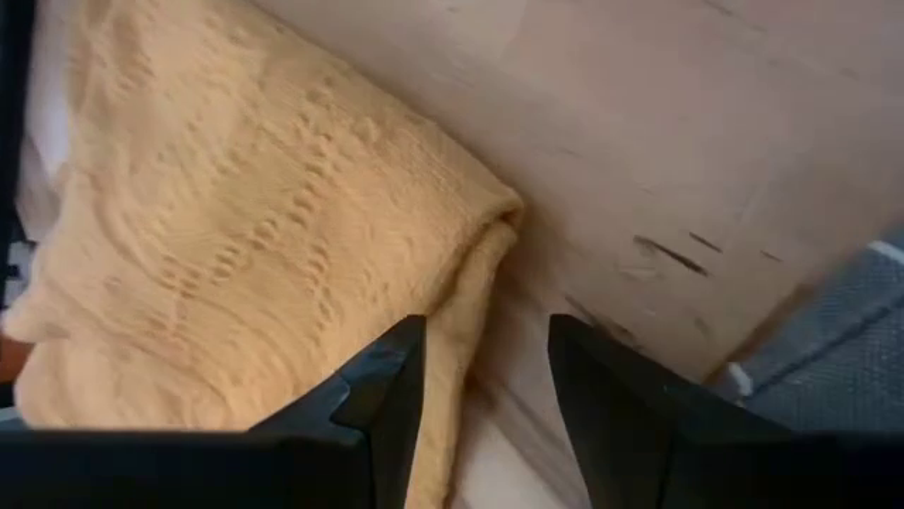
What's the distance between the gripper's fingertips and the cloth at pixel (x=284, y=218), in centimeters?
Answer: 8.4 centimeters
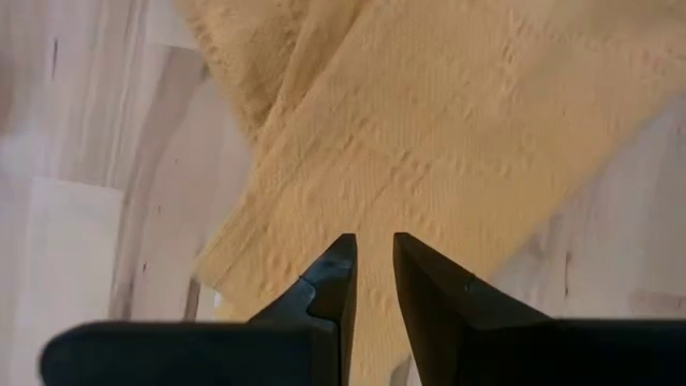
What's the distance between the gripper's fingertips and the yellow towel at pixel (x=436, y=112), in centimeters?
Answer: 7.0 centimeters
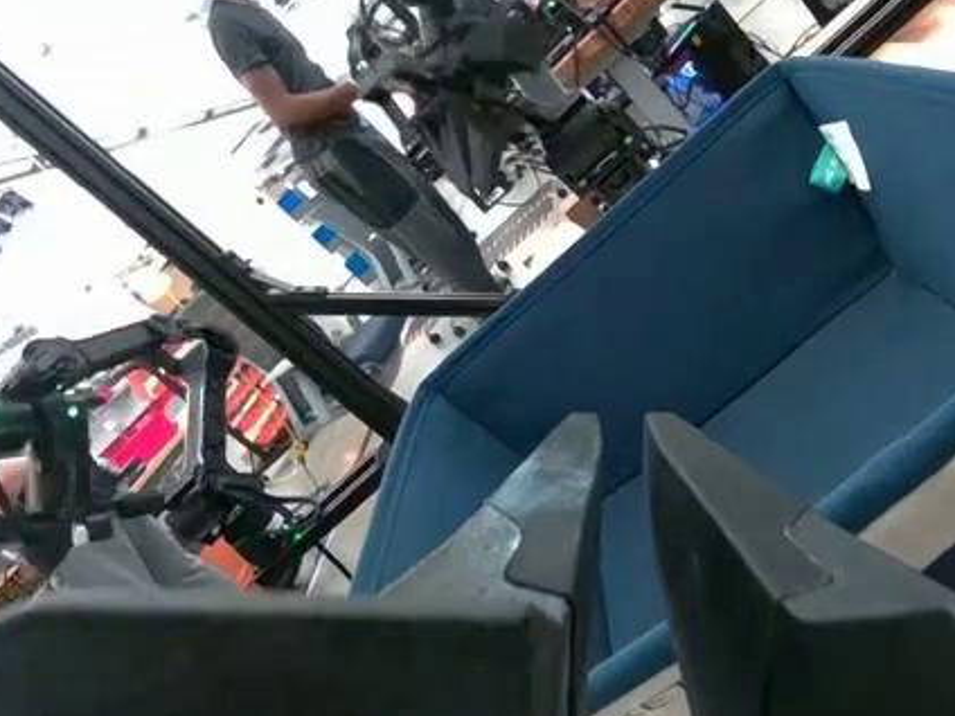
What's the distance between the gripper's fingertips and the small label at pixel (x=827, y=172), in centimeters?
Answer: 31.4 centimeters
